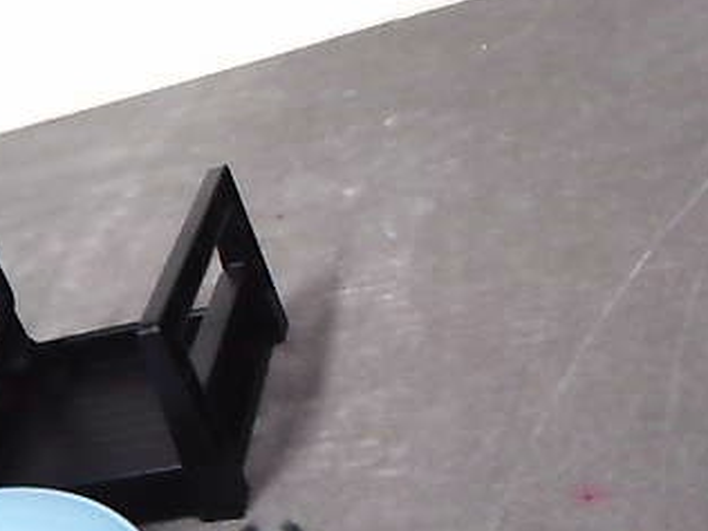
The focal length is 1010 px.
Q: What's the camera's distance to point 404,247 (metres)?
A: About 0.464 metres
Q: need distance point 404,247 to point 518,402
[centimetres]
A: About 13.4 centimetres
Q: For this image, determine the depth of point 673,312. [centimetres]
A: About 36.4 centimetres
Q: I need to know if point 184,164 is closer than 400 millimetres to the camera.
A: No
